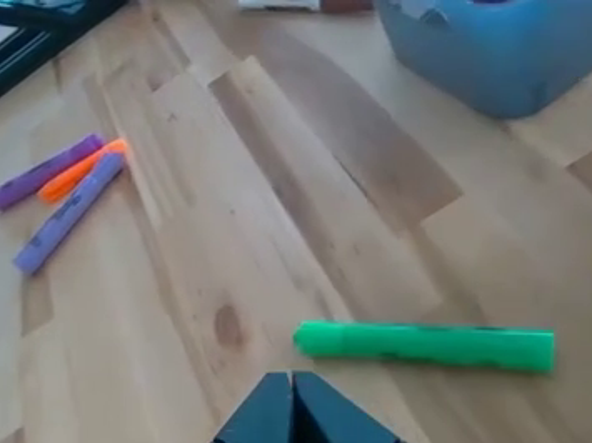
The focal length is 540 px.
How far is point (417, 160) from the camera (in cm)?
32.1
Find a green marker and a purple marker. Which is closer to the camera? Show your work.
Green marker: at (464, 347), depth ≈ 24.5 cm
Purple marker: at (20, 189), depth ≈ 47.8 cm
Comparison: 24.5 < 47.8
Closer: green marker
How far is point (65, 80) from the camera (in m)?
0.559
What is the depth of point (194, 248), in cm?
36.7
